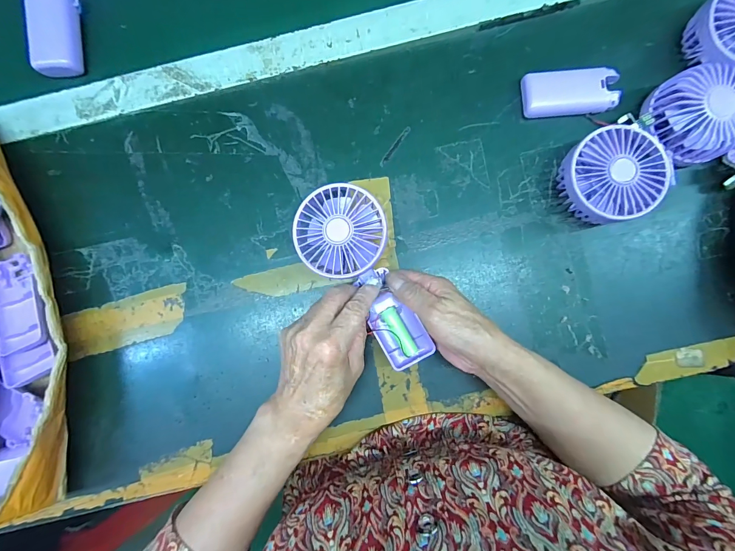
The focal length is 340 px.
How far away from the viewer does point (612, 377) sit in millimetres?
347

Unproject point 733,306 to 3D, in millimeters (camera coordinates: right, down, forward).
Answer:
(363, 31, 342)

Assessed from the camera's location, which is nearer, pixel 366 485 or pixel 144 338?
pixel 366 485

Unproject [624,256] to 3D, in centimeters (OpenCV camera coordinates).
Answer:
(26.4, -2.0, 35.4)

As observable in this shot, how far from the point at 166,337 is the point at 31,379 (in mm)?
123

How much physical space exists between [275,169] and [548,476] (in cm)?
36.0

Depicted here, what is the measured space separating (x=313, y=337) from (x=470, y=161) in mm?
244

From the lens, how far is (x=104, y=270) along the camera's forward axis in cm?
36.6

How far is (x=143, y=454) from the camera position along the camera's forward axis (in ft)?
1.175

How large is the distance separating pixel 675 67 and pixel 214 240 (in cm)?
51.4

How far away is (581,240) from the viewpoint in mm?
353

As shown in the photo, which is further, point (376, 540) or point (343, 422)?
point (343, 422)

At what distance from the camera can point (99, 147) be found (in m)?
0.366

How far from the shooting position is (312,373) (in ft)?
0.869

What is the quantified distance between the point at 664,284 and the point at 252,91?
470mm

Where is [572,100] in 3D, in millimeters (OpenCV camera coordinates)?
(207, -177, 349)

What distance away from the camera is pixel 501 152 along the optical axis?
361 mm

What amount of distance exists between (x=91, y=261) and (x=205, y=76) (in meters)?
0.231

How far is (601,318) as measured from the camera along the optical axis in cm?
34.8

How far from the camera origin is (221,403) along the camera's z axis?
1.171ft

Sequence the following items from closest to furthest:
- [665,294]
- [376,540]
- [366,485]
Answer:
[376,540] < [366,485] < [665,294]

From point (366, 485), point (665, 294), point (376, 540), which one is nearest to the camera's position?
point (376, 540)
